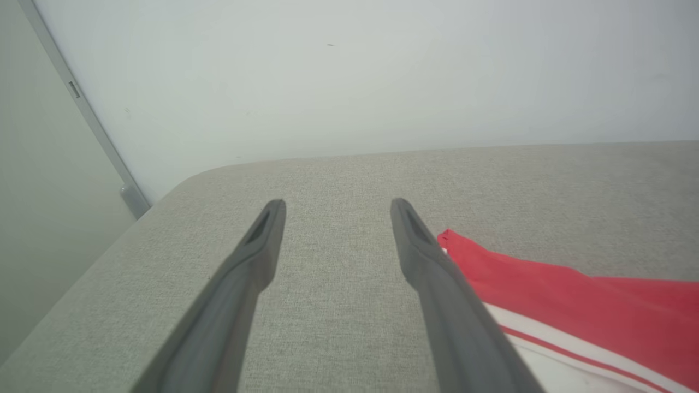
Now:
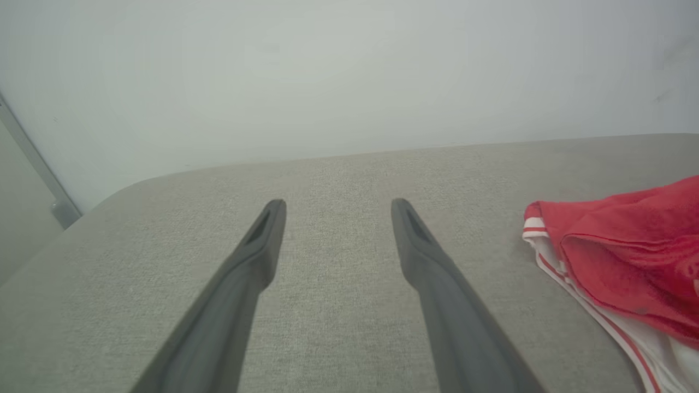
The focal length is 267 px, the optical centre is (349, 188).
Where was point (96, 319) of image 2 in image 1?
[193, 297]
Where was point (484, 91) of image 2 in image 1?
[545, 89]
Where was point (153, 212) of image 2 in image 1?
[228, 201]
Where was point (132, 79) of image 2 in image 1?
[198, 74]
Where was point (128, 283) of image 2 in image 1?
[216, 266]
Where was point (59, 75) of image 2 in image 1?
[132, 69]
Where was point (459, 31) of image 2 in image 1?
[524, 26]
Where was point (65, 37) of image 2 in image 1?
[139, 34]
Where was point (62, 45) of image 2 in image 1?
[136, 41]
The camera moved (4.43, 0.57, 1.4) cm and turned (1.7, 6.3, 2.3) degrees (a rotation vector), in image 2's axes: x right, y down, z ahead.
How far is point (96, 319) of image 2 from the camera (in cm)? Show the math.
Match in image 1: (193, 297)
Lens distortion: too large to triangulate
Depth by eye ≈ 21.0 cm
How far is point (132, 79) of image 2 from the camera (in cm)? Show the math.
Match in image 1: (198, 74)
Lens distortion: too large to triangulate
Depth by eye ≈ 52.8 cm
